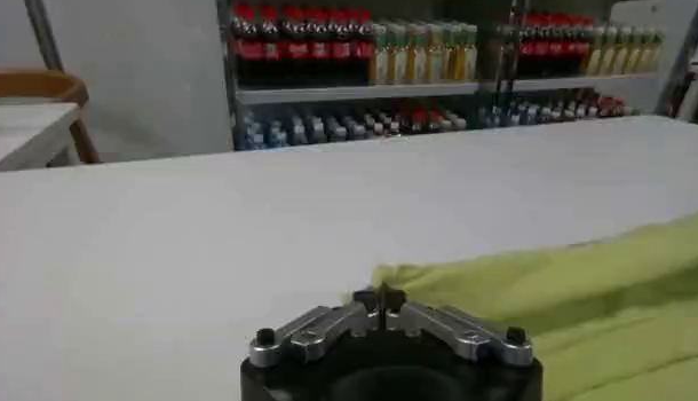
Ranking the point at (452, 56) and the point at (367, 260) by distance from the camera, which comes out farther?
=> point at (452, 56)
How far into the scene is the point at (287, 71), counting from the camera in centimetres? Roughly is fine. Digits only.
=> 125
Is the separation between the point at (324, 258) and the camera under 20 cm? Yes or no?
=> no
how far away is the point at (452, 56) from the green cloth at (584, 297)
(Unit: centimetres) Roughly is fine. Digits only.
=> 130
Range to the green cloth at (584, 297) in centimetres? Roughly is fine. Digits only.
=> 25
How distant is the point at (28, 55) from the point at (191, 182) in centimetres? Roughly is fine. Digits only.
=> 154
